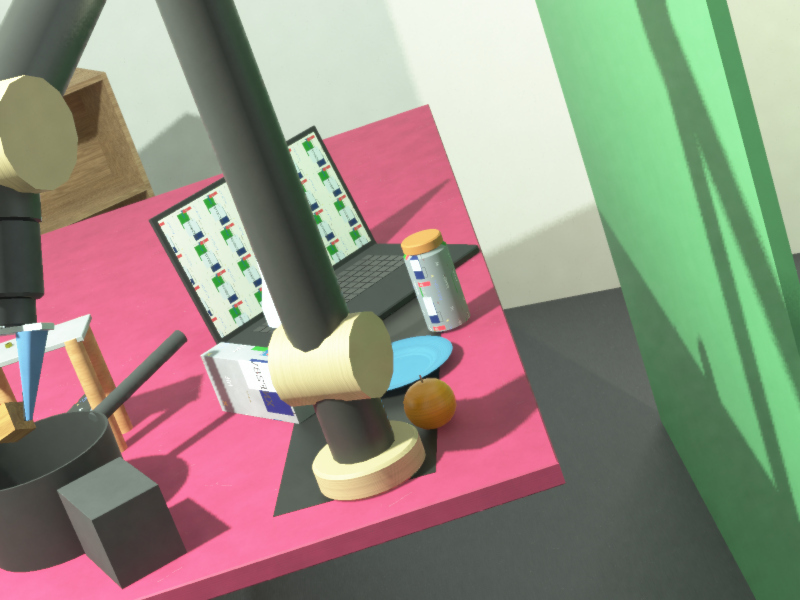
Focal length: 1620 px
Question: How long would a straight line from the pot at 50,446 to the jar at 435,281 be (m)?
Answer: 0.56 m

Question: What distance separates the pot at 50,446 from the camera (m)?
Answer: 2.12 m

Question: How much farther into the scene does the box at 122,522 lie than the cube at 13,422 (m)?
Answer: 0.46 m

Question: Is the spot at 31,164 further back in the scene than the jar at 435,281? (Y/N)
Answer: N

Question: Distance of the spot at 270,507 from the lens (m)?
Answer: 1.93 m

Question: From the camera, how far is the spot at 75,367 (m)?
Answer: 2.19 m

